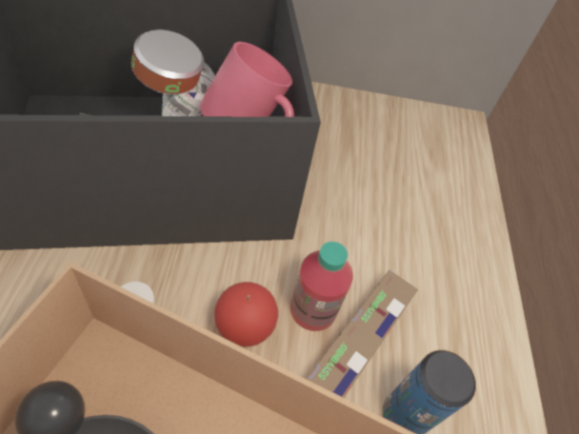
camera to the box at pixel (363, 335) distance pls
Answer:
57.0 cm.
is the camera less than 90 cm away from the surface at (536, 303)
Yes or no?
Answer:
No
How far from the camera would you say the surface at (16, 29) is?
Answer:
It's roughly 68.6 cm from the lens.
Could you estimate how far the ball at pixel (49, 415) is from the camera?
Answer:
I'd estimate 41.4 cm.
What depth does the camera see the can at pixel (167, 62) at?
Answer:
Roughly 58.4 cm.
